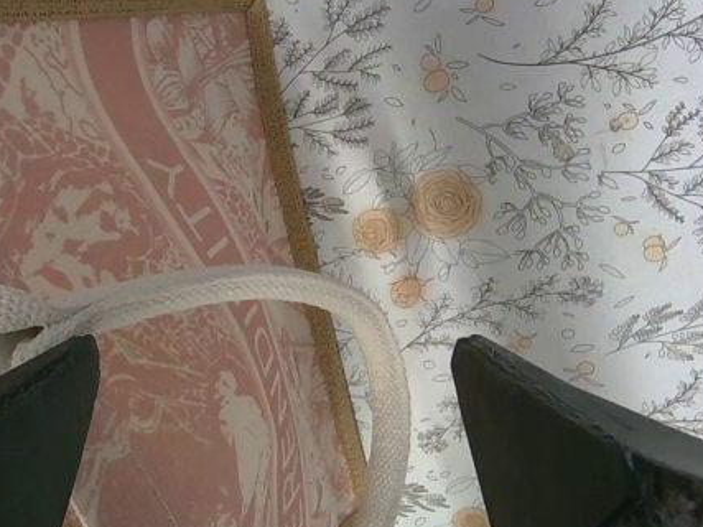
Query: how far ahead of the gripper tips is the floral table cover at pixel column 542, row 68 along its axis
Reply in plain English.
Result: 0.194m ahead.
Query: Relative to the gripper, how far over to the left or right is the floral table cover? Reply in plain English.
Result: Should be 0.130m to the right.
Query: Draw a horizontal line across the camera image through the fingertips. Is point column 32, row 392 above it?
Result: No.
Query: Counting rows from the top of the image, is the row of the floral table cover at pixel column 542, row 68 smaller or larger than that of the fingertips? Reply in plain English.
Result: The row number is smaller for the floral table cover at pixel column 542, row 68.
